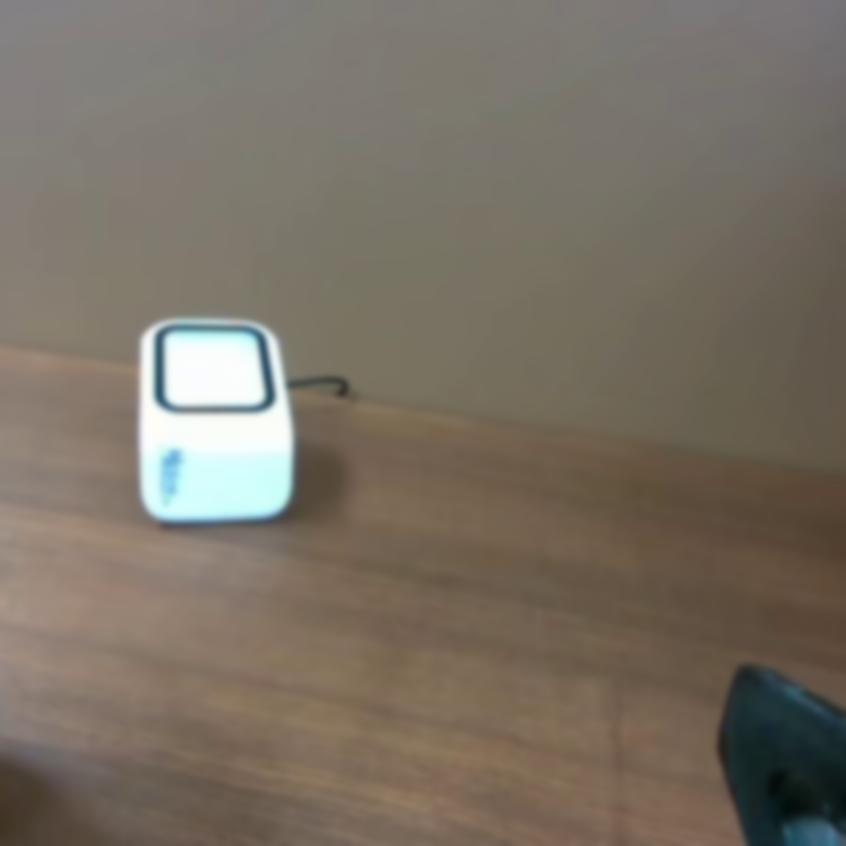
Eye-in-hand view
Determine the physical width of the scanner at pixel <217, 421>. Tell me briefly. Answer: About 89 millimetres.
